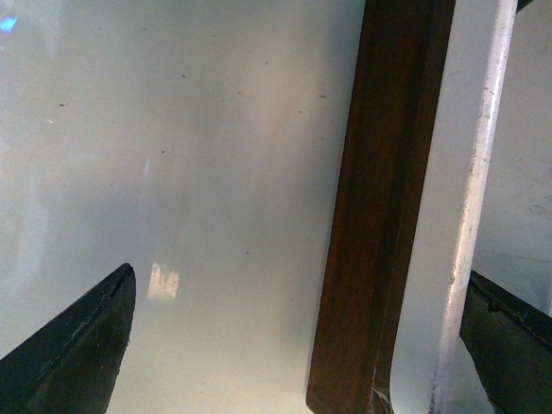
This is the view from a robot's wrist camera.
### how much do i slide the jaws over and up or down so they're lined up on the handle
0.037 m right and 0.026 m up

